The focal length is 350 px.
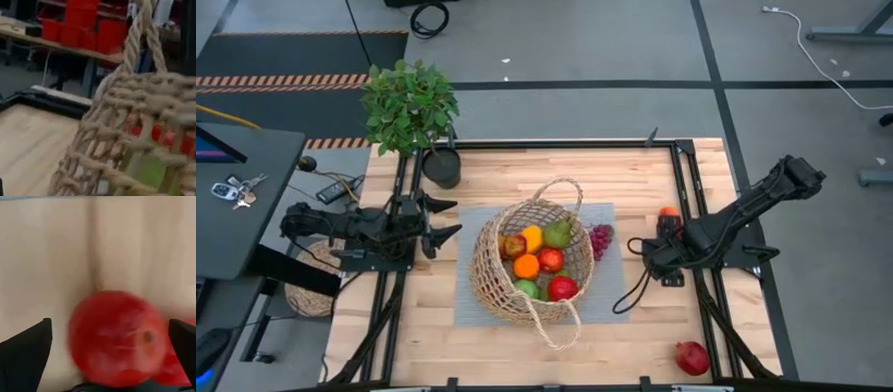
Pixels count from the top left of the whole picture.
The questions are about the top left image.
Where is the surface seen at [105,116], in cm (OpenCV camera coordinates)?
(0.5, 1.3, 23.9)

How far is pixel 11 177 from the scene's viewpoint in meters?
0.52

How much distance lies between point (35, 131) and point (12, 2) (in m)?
4.27

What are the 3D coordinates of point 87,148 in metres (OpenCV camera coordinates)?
(-0.007, 0.033, 0.228)

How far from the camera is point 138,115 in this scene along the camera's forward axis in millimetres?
213

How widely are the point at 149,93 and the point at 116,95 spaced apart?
0.112ft

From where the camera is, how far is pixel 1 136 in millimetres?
644

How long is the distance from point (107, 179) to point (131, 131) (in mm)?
34

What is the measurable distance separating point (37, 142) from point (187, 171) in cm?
50.6

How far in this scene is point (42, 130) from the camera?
71.4 centimetres

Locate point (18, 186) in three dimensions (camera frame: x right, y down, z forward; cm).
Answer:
(-11.5, 12.9, 49.5)

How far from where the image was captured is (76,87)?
11.104 feet

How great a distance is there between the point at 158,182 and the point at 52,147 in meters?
0.48

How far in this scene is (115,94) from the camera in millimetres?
251

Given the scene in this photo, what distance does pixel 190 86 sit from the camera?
0.663 ft

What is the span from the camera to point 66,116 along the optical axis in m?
0.83

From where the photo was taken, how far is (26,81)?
404.5 cm
